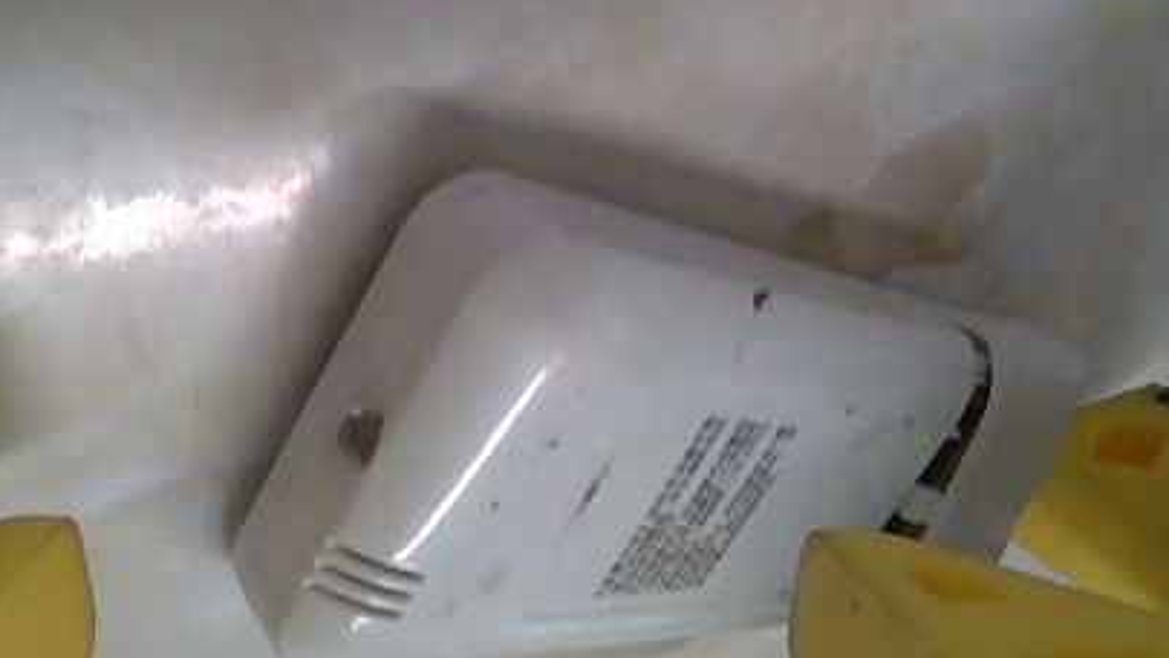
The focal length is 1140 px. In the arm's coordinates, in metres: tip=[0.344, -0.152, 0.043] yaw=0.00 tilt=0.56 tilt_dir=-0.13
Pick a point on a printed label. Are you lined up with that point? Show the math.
Printed label: at (699, 509)
Going straight down, the gripper lands at: (358, 467)
Offset right in the image ≈ 0.040 m
Offset up in the image ≈ -0.022 m
Image right, in the arm's axes = (cos(yaw), sin(yaw)) = (cos(0.00), sin(0.00)) = (1.000, 0.000)
Image up, in the arm's axes = (-sin(yaw), cos(yaw)) = (0.000, 1.000)
Move = offset right × image right + offset up × image up = 0.040 × (1.000, 0.000) + (-0.022) × (0.000, 1.000) = (0.040, -0.022) m
Goal = tip + move = (0.344, -0.152) + (0.040, -0.022) = (0.384, -0.174) m
Length of the move = √(0.040² + (-0.022)²) = 0.046 m
Lined up (within 0.02 m)? 0.046 ≥ 0.02, so no
